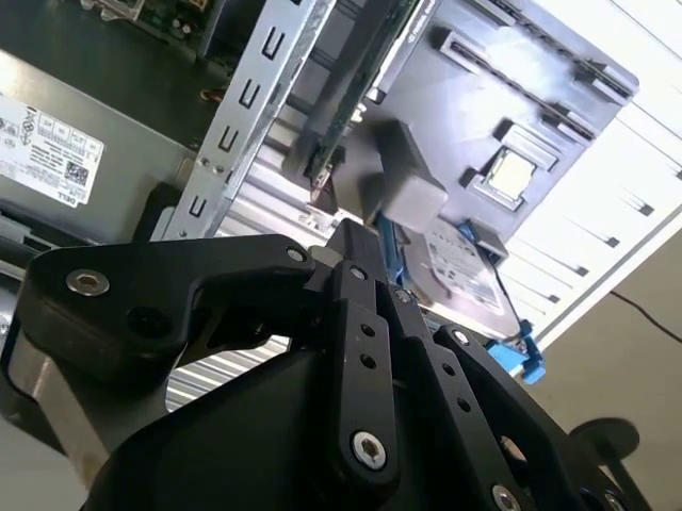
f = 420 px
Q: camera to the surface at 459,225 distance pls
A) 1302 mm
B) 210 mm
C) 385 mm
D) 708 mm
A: C
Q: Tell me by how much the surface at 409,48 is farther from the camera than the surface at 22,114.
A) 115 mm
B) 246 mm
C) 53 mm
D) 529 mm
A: C
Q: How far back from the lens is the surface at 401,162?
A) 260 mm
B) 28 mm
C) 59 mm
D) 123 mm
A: A
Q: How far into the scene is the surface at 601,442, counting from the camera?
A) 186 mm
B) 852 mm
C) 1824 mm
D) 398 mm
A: C
